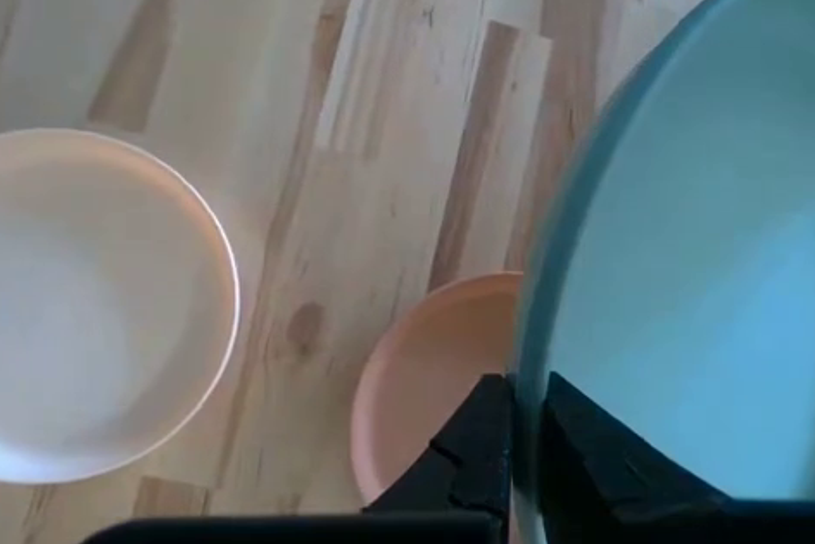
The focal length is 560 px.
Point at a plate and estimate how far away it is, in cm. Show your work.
Pixel: (71, 282)
Edge pixels: (71, 130), (71, 479)
Apparent span = 479 − 130 = 349 px
Physical span ≈ 19.0 cm
Distance from the camera = focal length × physical span / apparent span = 560 × 19.0 / 349 = 30.5 cm
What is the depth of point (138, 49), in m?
0.328
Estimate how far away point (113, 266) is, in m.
0.316
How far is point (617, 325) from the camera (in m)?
0.124
